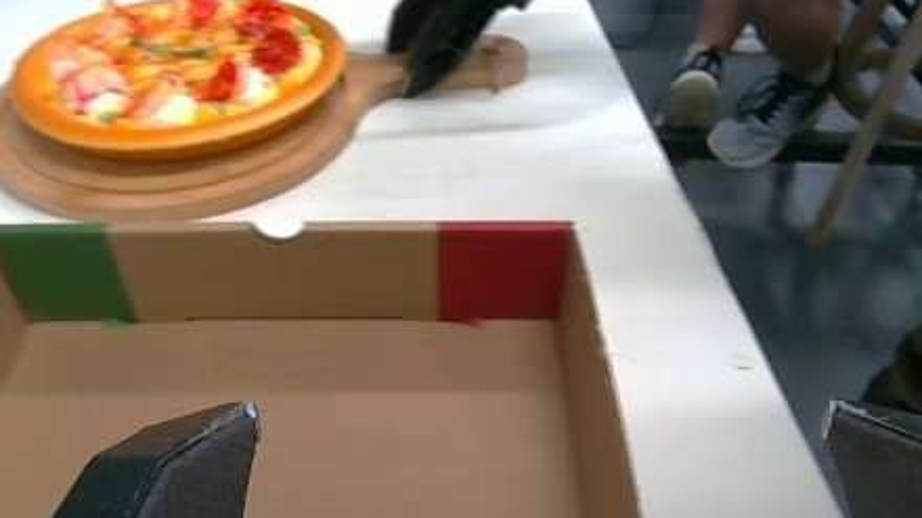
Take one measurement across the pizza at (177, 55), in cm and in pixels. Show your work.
Real span ≈ 13.4 cm
Edge pixels: (48, 76), (317, 34)
Span in pixels = sqrt((317 - 48)^2 + (76 - 34)^2) = 272 px
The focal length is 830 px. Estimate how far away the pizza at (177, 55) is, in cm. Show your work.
Distance = focal length * real span / span in pixels = 830 * 13.4 / 272 = 40.9 cm
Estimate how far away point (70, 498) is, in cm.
7.3
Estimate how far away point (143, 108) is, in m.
0.38
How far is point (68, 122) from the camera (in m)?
0.37
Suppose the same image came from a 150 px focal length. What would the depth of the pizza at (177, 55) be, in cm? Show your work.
Distance = focal length * real span / span in pixels = 150 * 13.4 / 272 = 7.4 cm
